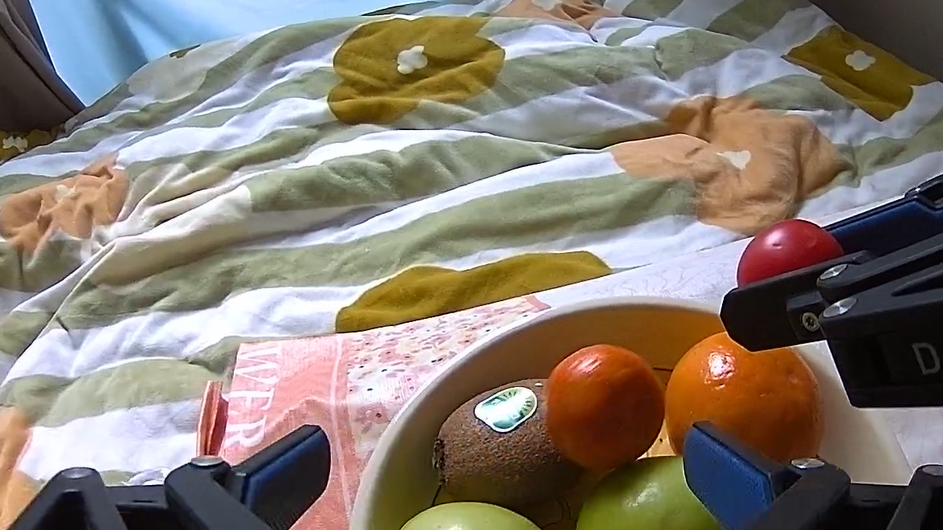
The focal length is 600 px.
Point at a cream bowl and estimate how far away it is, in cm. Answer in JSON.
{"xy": [388, 462], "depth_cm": 20.6}
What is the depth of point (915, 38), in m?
0.91
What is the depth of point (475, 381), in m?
0.23
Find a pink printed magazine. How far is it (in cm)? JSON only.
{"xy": [290, 404], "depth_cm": 27.0}
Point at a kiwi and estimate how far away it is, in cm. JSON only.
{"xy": [499, 444], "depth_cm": 19.5}
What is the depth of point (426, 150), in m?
0.70
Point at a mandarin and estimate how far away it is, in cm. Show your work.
Location: (605, 404)
Edge pixels: (605, 344), (605, 473)
Size in the image = 473 - 344 = 129 px
Actual size ≈ 4.0 cm
Depth = focal length · actual size / size in the image = 600 · 4.0 / 129 = 18.6 cm
